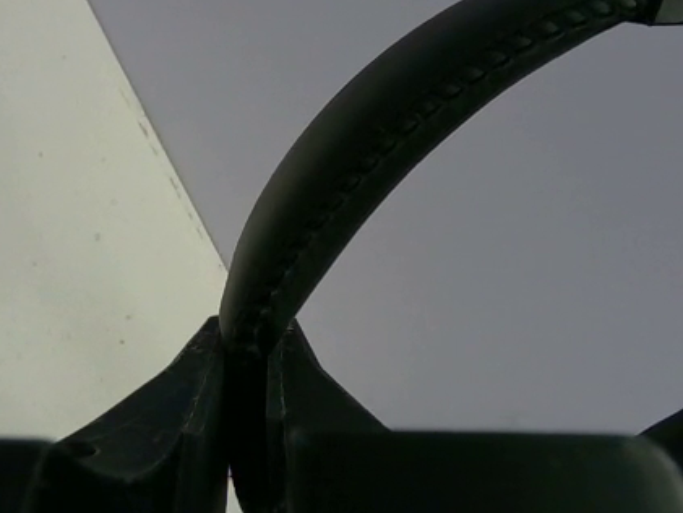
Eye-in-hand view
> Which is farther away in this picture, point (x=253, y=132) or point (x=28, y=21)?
point (x=253, y=132)
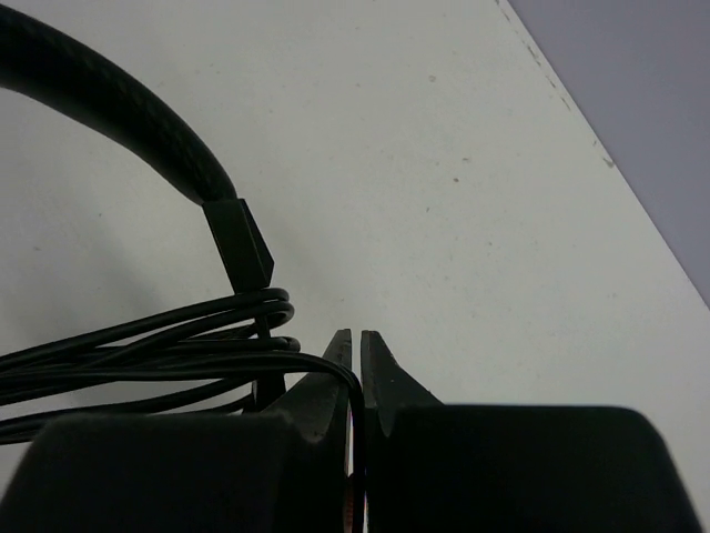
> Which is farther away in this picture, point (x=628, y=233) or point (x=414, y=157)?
point (x=628, y=233)
